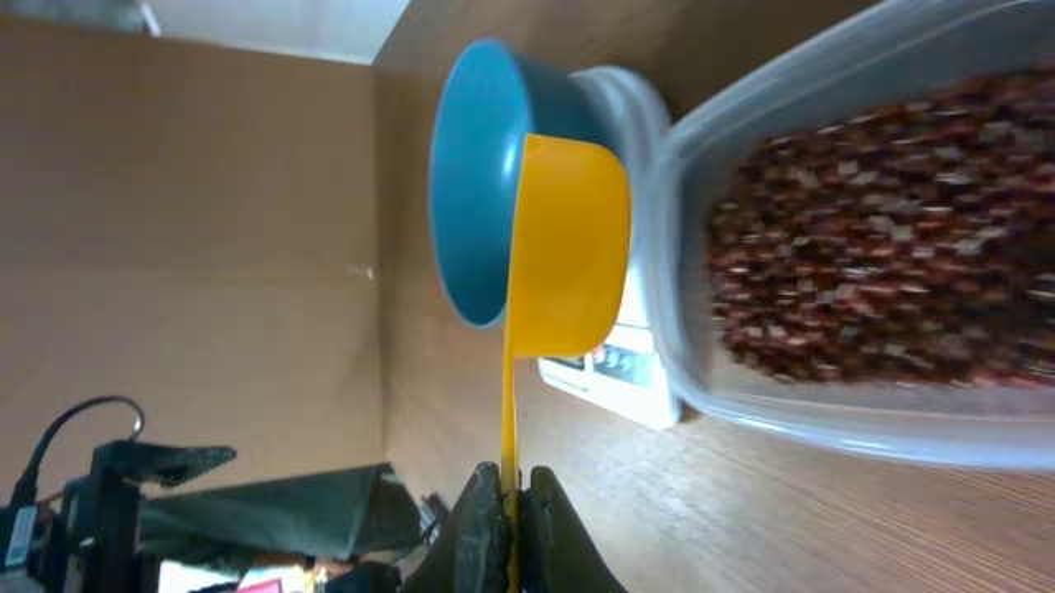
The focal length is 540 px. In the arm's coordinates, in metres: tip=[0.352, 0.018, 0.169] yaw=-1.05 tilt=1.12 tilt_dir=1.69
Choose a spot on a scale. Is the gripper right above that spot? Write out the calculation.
Scale: at (617, 378)
Going straight down, the gripper lands at: (944, 397)
Error right in the image ≈ -0.192 m
Error up in the image ≈ -0.035 m (measured in the arm's xy plane; from this camera angle, the point appears above the landing spot)
Image right, in the arm's axes = (cos(yaw), sin(yaw)) = (cos(-1.05), sin(-1.05)) = (0.498, -0.867)
Image up, in the arm's axes = (-sin(yaw), cos(yaw)) = (0.867, 0.498)
Move = error right * image right + error up * image up = -0.192 * (0.498, -0.867) + (-0.035) * (0.867, 0.498) = (-0.126, 0.149) m
Target = tip + move = (0.352, 0.018) + (-0.126, 0.149) = (0.226, 0.167) m
Length of the move = sqrt((-0.126)^2 + 0.149^2) = 0.195 m
Lined up (within 0.02 m)? 0.195 >= 0.02, so no
